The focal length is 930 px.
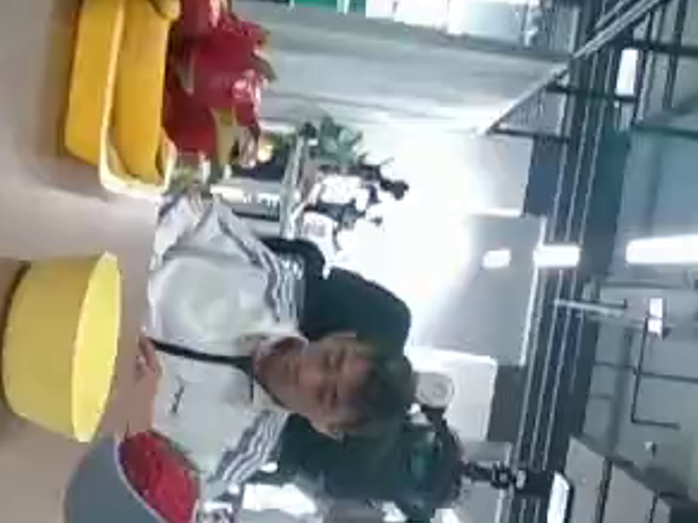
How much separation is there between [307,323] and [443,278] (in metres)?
4.936

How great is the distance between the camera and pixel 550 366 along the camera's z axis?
6856 millimetres

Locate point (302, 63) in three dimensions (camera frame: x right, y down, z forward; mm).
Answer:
(-303, -1244, 5932)

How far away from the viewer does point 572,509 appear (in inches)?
259.44

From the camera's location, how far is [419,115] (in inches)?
258.80

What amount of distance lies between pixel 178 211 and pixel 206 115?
952mm

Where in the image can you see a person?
[280, 354]

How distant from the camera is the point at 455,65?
19.660 feet

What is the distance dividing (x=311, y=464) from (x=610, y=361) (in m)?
5.157

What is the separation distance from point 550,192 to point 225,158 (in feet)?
20.549

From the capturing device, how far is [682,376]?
6066mm

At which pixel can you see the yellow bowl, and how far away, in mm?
(68,345), 508 mm

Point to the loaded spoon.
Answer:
[144,512]

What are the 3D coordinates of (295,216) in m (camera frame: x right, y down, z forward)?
(-0.306, -0.247, 5.191)

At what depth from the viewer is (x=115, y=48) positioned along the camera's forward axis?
1.904ft

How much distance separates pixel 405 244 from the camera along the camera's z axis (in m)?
6.590

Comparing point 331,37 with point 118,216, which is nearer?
point 118,216

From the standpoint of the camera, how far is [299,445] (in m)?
1.812

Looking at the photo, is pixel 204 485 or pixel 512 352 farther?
pixel 512 352
